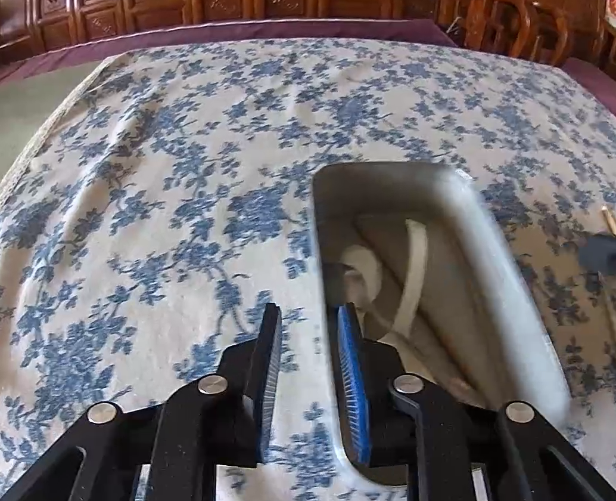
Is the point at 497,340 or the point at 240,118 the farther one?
the point at 240,118

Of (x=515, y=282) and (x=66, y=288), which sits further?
(x=66, y=288)

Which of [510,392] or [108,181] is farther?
[108,181]

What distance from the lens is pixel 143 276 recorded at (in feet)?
0.839

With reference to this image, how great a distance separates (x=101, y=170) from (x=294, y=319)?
252 mm

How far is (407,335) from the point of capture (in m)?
0.219

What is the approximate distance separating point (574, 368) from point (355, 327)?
0.699 ft

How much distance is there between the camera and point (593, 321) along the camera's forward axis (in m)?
0.230

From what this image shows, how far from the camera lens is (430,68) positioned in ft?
1.722

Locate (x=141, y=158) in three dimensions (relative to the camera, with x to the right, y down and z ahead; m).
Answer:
(-0.177, -0.094, 0.351)

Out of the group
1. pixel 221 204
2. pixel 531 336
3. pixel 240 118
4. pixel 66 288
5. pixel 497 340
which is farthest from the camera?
pixel 240 118

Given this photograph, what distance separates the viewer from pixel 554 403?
152 millimetres

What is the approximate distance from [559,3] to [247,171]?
61.81 inches

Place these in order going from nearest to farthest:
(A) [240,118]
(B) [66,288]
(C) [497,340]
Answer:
(C) [497,340]
(B) [66,288]
(A) [240,118]

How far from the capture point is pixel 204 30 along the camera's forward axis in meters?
0.991

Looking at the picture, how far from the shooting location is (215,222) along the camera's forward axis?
0.291m

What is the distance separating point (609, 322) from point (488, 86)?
427 mm

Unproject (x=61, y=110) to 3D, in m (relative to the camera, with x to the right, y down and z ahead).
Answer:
(-0.371, -0.202, 0.428)

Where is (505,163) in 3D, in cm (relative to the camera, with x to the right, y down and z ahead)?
(22.1, -9.4, 35.9)

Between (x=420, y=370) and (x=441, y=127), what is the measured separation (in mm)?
304

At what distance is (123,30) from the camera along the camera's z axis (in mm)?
1052

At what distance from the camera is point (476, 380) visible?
206 millimetres

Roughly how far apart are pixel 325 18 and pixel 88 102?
0.957m
